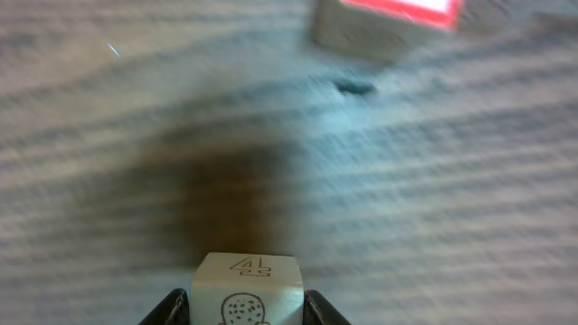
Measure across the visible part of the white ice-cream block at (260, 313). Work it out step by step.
Real span: about 2.9 cm
Edges: (191, 312), (302, 314)
Span in the image = sqrt((302 - 191)^2 + (314 - 312)^2) = 111 px
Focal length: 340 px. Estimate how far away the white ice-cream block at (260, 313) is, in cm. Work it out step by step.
Depth = focal length * real span / span in the image = 340 * 2.9 / 111 = 8.9 cm
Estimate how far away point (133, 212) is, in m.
0.12
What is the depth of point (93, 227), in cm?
11.9
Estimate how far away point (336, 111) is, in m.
0.11
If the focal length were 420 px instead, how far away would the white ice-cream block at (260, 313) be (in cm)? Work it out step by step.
Depth = focal length * real span / span in the image = 420 * 2.9 / 111 = 11.0 cm
